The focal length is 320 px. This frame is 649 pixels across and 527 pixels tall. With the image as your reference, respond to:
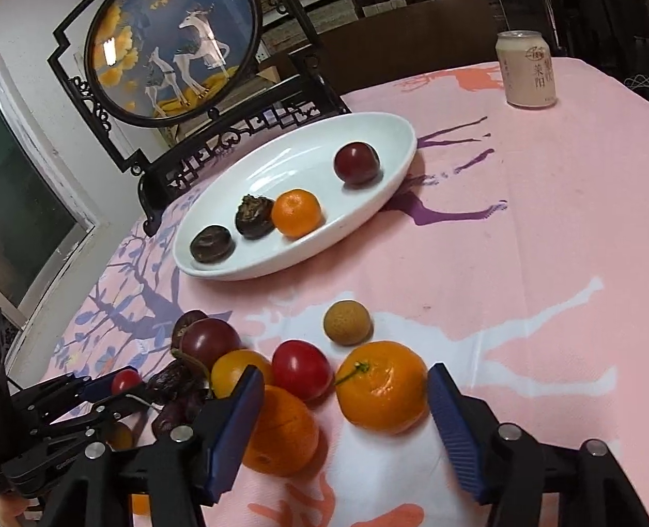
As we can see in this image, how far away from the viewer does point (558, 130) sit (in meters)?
0.220

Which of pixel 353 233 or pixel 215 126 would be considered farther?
pixel 215 126

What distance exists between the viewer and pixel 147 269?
390mm

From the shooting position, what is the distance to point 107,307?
0.387 metres

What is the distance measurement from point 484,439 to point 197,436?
0.251 feet

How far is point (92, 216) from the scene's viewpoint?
1128 millimetres

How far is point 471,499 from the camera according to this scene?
87 mm

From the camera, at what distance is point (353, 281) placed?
202mm

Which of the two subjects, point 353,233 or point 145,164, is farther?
point 145,164

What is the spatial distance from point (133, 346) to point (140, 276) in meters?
0.149

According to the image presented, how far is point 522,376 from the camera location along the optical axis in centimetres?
11.2

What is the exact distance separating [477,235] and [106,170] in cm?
149.8

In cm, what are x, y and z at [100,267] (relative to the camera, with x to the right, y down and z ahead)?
(-97.6, -0.3, 113.3)

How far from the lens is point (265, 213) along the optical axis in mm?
269

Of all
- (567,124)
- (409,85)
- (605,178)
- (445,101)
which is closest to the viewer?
(605,178)

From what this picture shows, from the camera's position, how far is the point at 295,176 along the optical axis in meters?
0.350

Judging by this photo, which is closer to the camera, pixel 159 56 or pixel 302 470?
pixel 302 470

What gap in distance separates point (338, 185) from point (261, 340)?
161 mm

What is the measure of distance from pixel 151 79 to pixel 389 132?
1.308ft

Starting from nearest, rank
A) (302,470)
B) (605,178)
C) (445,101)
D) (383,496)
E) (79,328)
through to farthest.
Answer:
(383,496) → (302,470) → (605,178) → (445,101) → (79,328)

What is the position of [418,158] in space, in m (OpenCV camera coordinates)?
(0.084, -0.098, 0.273)

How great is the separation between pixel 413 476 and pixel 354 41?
119.7cm

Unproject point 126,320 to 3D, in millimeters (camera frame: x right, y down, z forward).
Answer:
(-235, 61, 319)
